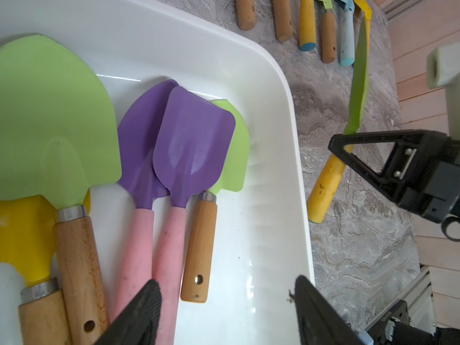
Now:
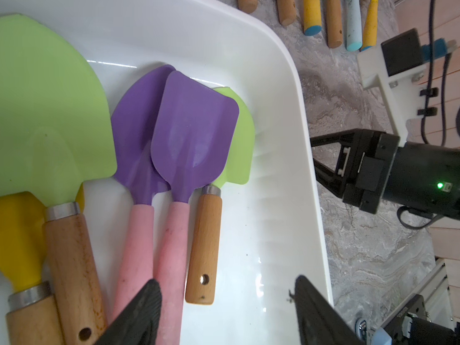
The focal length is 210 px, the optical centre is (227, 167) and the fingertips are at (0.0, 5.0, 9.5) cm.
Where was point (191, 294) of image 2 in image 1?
[186, 292]
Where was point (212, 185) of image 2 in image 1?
[208, 192]
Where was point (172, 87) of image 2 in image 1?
[174, 100]
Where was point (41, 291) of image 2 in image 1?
[50, 286]
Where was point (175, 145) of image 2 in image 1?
[175, 153]
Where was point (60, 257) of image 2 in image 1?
[68, 255]
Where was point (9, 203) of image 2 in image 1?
[24, 205]
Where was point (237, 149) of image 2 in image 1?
[233, 158]
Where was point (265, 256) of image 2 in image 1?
[256, 260]
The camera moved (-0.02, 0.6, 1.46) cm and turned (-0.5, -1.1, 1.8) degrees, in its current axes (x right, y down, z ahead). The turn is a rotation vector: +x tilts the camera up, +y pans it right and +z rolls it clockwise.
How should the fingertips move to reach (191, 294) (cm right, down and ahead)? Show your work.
In image 1: (186, 292)
Lens distortion: small
Corrected for the turn = (186, 292) rotated by (0.5, 1.1, -1.8) degrees = (194, 290)
Shift in y = 290 − 294 = -4 px, too small to triangulate
Estimated depth ≈ 15.5 cm
Right of the camera ≈ -2.7 cm
Down from the camera ≈ 8.8 cm
Offset = (right, down, depth) − fingertips = (-2.7, 8.8, 15.5) − (0.0, 5.0, 9.5) = (-2.7, 3.8, 6.0) cm
Would the fingertips close on that exact spot? no
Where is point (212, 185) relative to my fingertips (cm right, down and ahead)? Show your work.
In image 1: (208, 192)
Lens distortion: small
Corrected for the turn = (208, 192) rotated by (0.5, 1.1, -1.8) degrees = (213, 191)
Shift in y = 191 − 185 = 6 px, too small to triangulate
Estimated depth ≈ 19.0 cm
Right of the camera = (x − centre x) × depth / focal length = (212 − 227) × 19.0 / 210 = -1.4 cm
Down from the camera = (y − centre y) × depth / focal length = (185 − 167) × 19.0 / 210 = 1.6 cm
Offset = (right, down, depth) − fingertips = (-1.4, 1.6, 19.0) − (0.0, 5.0, 9.5) = (-1.4, -3.4, 9.5) cm
Would the fingertips close on that exact spot? no
